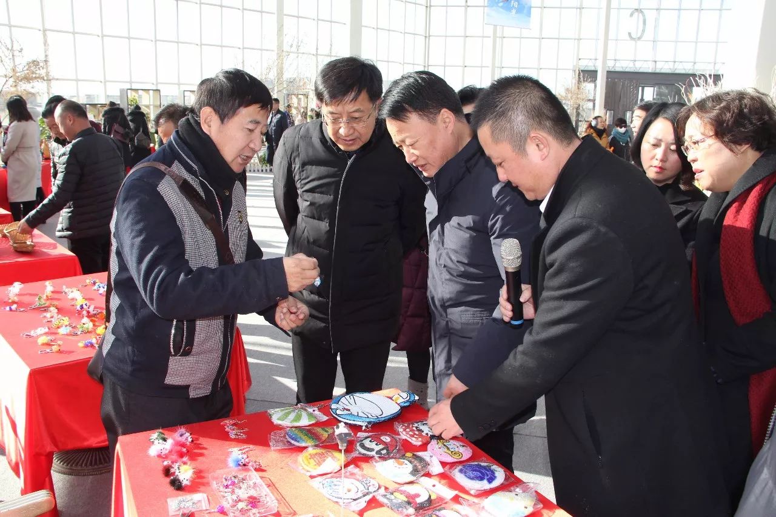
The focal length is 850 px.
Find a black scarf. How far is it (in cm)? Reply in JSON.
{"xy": [210, 158], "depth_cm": 212.3}
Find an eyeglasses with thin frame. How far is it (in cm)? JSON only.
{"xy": [349, 121], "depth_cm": 261.2}
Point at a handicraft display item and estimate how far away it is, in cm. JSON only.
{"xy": [369, 408], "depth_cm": 215.4}
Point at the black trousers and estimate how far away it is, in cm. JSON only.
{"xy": [156, 410], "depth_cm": 215.8}
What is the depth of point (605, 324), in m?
1.740
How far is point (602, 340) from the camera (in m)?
1.796
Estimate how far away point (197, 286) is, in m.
1.962
